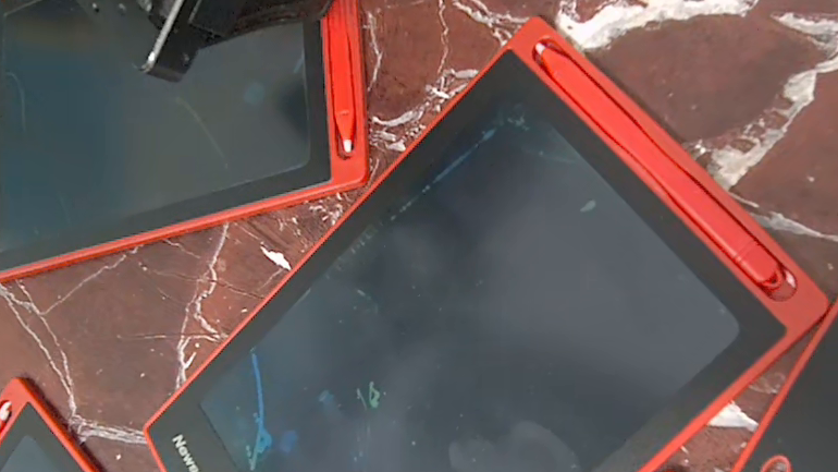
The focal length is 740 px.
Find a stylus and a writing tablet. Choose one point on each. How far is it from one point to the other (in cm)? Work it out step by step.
Stylus: at (580, 86), depth: about 26.6 cm
Writing tablet: at (544, 300), depth: about 25.8 cm
Offset across the image: about 7.3 cm
Depth offset = 26.6 - 25.8 = 0.8 cm
Straight-line distance = sqrt(offset across the image^2 + depth offset^2) = sqrt(7.3^2 + 0.8^2) = 7.3 cm
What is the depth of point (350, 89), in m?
0.300
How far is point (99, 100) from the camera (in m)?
0.345
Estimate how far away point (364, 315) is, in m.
0.281
